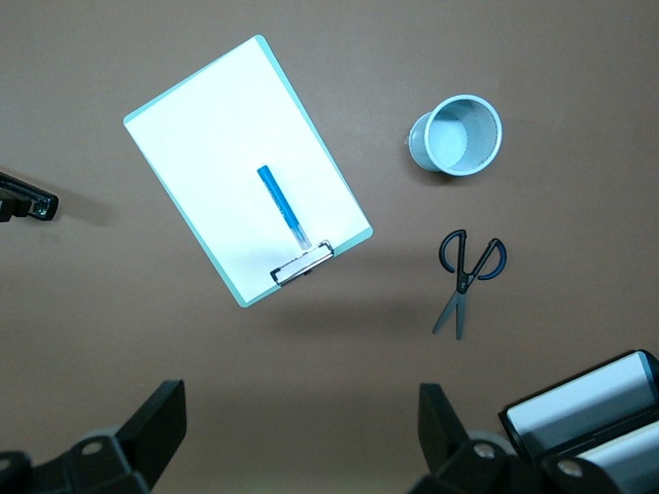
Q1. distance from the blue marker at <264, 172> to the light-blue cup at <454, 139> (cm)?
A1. 26.3 centimeters.

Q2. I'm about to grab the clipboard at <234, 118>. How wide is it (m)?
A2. 0.222 meters.

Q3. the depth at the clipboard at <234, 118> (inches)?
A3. 21.2 inches.

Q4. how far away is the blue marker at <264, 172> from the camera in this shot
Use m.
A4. 0.540 meters.

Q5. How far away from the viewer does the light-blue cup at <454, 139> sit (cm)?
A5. 54.2 centimeters.

